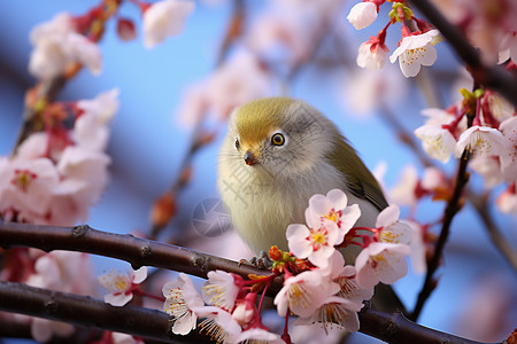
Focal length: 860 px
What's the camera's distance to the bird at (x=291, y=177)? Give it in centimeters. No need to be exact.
The camera is 32 cm from the bird at (x=291, y=177).
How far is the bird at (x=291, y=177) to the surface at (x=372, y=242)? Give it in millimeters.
roughly 70 mm
